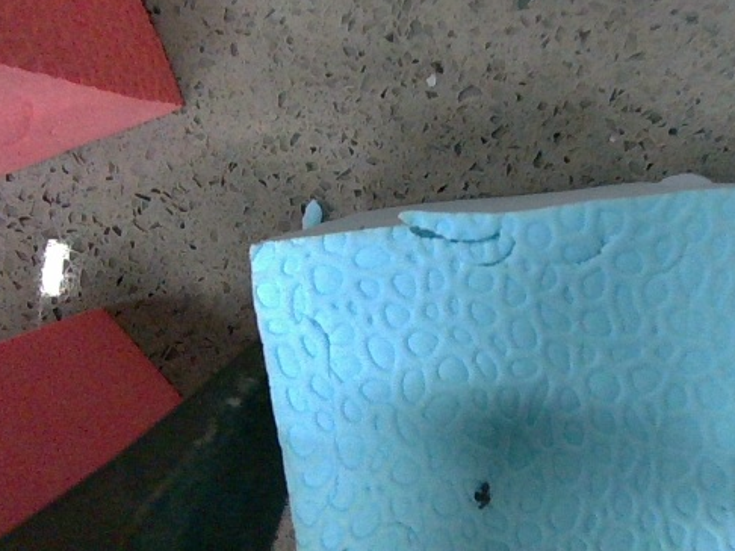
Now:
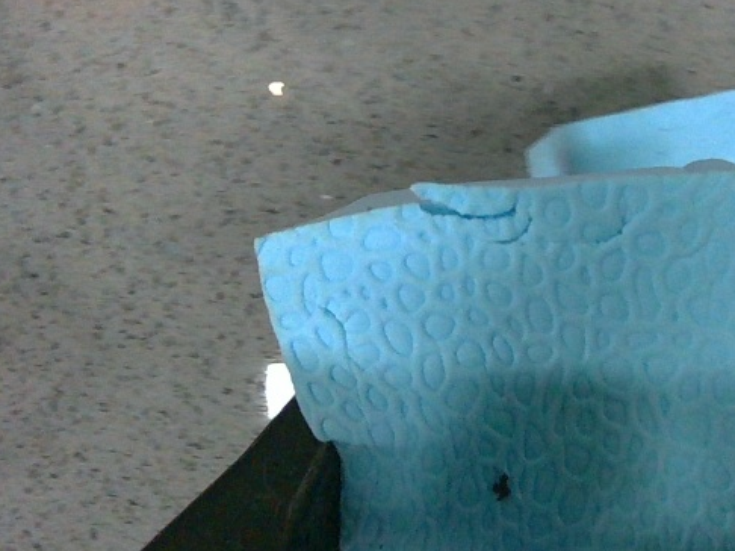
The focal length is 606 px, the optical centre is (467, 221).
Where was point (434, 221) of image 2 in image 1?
moved
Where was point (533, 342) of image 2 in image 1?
moved
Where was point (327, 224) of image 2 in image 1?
moved
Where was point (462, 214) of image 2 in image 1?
moved
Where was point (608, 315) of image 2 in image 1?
moved
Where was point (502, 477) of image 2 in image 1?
moved
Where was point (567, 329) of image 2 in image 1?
moved
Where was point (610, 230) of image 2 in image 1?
moved
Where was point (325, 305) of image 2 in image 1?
moved
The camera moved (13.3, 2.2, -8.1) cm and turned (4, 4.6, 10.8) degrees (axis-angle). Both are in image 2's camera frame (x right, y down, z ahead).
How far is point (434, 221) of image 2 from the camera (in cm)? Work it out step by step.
Same point in image 1: it moved, so can't triangulate
Estimated depth ~ 6.7 cm
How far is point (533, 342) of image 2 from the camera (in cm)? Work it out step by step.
Same point in image 1: it moved, so can't triangulate
Estimated depth ~ 6.7 cm
